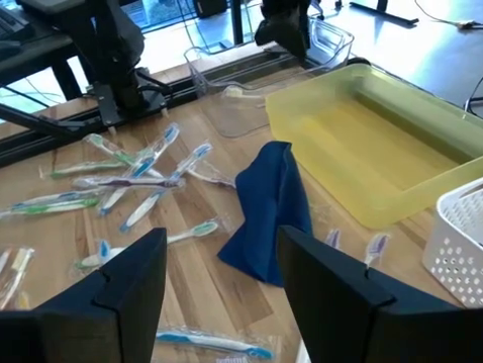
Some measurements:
To get the toothbrush at (168, 337) straight ahead of the gripper, up or down in its camera view?
A. up B. down
B. down
Shift needed to aim at the basket at (469, 248), excluding any forward motion?
A. left: 21.3 centimetres, up: 8.9 centimetres B. right: 21.3 centimetres, up: 8.9 centimetres C. right: 21.3 centimetres, down: 8.9 centimetres D. left: 21.3 centimetres, down: 8.9 centimetres
C. right: 21.3 centimetres, down: 8.9 centimetres
After a 6 centimetres push forward along its pointing axis, is the end effector still shy of the basket at (469, 248)?
A. Yes B. No
A. Yes
Lateral shift needed to align the end effector with the toothbrush at (168, 337)?
A. left: 3.9 centimetres B. right: 3.9 centimetres
A. left: 3.9 centimetres
If the gripper moves 7.1 centimetres in the direction it points, is it still short of the toothbrush at (168, 337), or not?
A. Yes B. No
A. Yes
